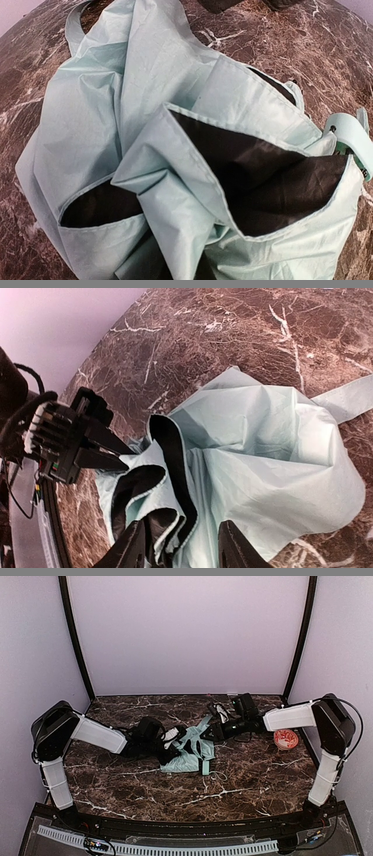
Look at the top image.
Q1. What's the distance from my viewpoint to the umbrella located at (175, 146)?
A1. 6.3 centimetres

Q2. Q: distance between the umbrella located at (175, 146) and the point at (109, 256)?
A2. 5.6 centimetres

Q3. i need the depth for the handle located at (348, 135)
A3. 8.8 centimetres

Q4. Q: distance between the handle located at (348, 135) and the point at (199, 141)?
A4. 9.4 centimetres

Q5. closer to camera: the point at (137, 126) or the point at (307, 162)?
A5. The point at (307, 162)

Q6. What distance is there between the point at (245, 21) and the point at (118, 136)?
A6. 21.6 centimetres

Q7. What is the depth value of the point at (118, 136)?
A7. 11.6 centimetres

